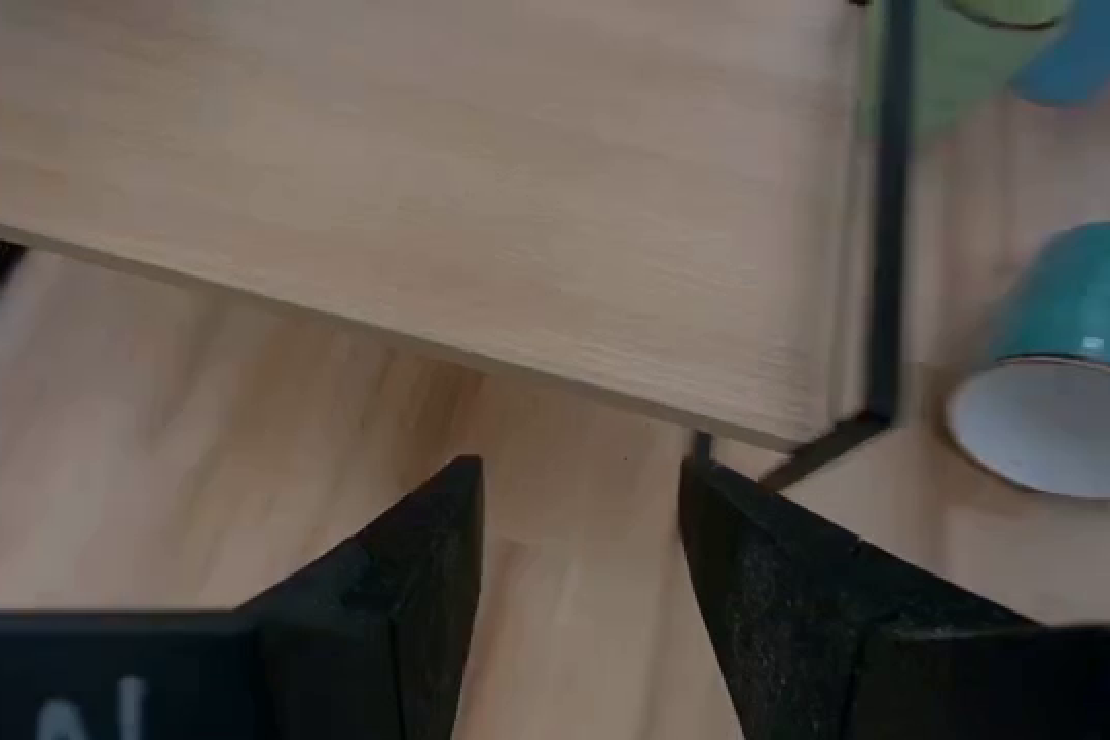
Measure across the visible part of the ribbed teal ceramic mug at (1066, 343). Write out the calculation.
Real size ≈ 14.0 cm
Opposite edges: (1066, 231), (1066, 494)
Size in pixels = 494 - 231 = 263 px
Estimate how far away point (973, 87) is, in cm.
38.2
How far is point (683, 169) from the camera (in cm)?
23.2
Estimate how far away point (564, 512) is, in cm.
33.0
